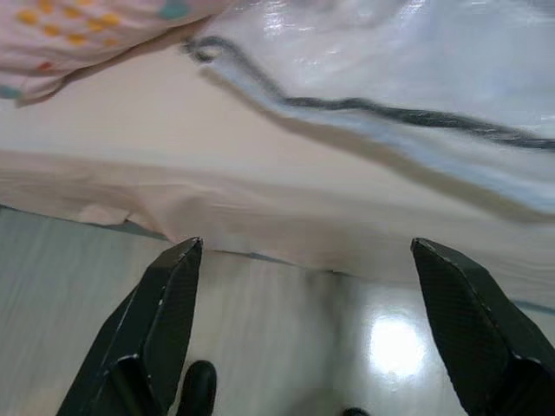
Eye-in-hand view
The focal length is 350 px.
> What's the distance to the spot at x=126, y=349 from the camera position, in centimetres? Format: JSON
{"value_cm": 6.8}
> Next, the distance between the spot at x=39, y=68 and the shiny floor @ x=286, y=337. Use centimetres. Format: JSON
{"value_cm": 59.6}
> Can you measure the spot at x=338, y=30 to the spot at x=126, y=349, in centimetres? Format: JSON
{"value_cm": 31.4}
